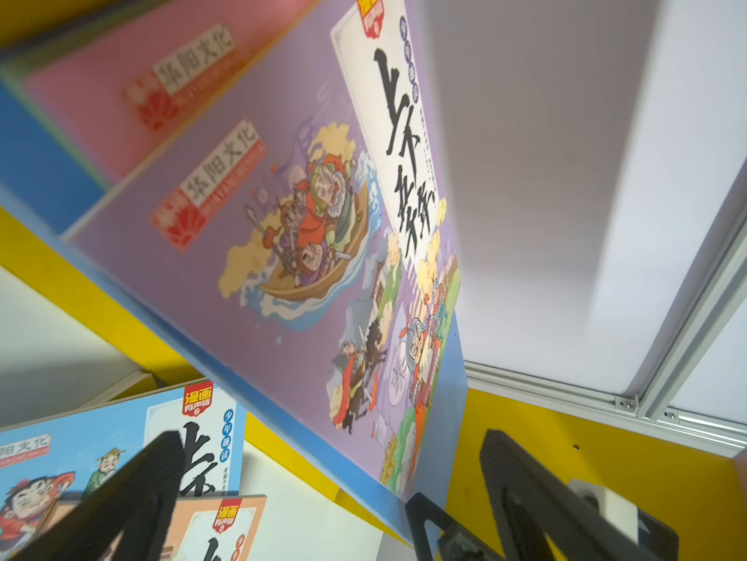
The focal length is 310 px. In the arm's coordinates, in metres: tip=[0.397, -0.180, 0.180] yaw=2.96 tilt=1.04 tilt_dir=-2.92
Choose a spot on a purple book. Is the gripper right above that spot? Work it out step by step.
Purple book: pixel (277, 232)
Where the gripper would land: (92, 342)
Gap right in the image ≈ 0.001 m
Gap up in the image ≈ 0.060 m
Image right, in the arm's axes = (cos(yaw), sin(yaw)) = (cos(2.96), sin(2.96)) = (-0.984, 0.181)
Image up, in the arm's axes = (-sin(yaw), cos(yaw)) = (-0.181, -0.984)
Move = gap right × image right + gap up × image up = 0.001 × (-0.984, 0.181) + 0.060 × (-0.181, -0.984) = (-0.012, -0.059) m
Target = tip + move = (0.397, -0.180) + (-0.012, -0.059) = (0.385, -0.239) m
Distance to move = √((-0.012)² + (-0.059)²) = 0.060 m
Lined up (within 0.02 m)? 0.060 ≥ 0.02, so no
